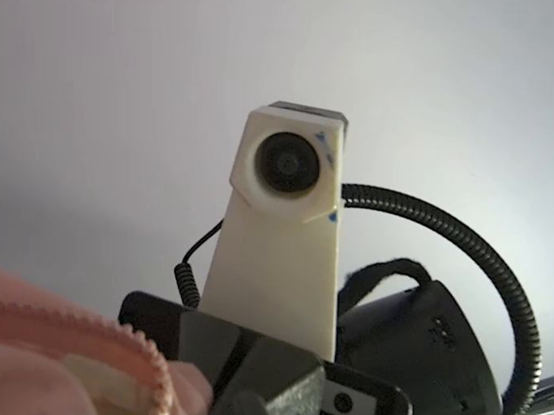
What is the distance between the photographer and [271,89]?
0.728m

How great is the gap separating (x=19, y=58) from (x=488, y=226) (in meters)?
0.671

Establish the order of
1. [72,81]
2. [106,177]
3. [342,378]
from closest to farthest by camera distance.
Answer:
[342,378] < [72,81] < [106,177]

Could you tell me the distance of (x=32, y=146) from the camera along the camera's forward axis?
66.8 cm

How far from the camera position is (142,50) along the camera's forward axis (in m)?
0.672

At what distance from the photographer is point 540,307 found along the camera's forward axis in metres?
0.906

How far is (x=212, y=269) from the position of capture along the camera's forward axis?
211 mm

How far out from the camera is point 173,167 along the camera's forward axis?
0.725 metres

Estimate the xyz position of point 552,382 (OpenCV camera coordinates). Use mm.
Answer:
(367, 219, 931)

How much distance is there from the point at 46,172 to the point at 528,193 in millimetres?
655

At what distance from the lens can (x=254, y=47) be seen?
0.708m

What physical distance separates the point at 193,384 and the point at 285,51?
618mm

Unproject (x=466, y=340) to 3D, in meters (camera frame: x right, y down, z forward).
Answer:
(0.074, 0.049, 0.266)

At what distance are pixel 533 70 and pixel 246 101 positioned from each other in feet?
1.252

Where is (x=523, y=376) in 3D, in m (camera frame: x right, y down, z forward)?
(0.102, 0.066, 0.287)

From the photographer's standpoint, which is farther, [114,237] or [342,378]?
[114,237]

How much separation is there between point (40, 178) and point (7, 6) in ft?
0.708

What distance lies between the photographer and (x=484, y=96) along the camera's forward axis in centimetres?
80.2

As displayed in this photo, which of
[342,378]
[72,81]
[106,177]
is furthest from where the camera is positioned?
[106,177]

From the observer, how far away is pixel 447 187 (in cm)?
82.6

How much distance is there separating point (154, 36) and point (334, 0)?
9.33 inches

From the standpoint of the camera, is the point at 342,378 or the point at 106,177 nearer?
the point at 342,378
